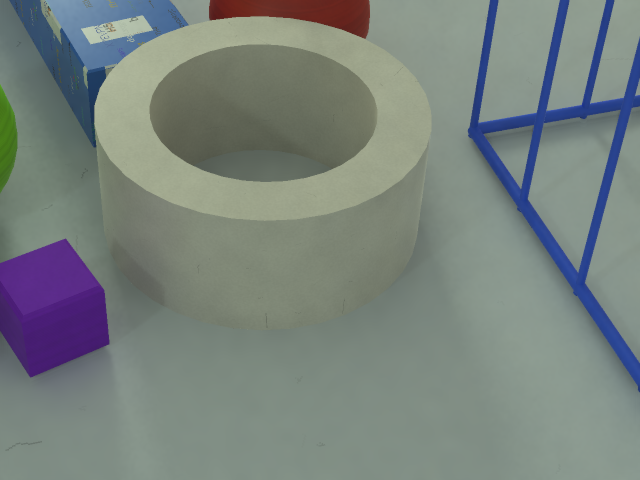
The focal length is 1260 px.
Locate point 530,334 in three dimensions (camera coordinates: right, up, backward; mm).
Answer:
(69, -31, -415)

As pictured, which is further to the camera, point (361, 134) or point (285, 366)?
point (361, 134)

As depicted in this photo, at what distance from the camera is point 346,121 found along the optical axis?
1.485 ft

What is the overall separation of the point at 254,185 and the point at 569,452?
0.413ft

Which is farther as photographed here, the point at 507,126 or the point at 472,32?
the point at 472,32

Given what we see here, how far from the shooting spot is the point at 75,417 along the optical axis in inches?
14.96

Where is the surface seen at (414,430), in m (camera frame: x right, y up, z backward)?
(0.029, -0.058, -0.383)

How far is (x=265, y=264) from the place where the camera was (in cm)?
39.0

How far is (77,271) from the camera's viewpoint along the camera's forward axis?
38.8 centimetres

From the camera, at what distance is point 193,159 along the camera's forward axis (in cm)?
46.8

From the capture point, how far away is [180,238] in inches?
15.36

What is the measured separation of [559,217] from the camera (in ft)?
1.50

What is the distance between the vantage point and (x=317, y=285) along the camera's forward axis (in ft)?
1.32

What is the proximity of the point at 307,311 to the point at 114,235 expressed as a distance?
0.07 meters

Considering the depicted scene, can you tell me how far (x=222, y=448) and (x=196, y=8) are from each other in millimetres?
241

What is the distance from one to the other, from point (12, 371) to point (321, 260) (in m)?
0.10

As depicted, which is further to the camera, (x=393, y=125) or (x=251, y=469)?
(x=393, y=125)
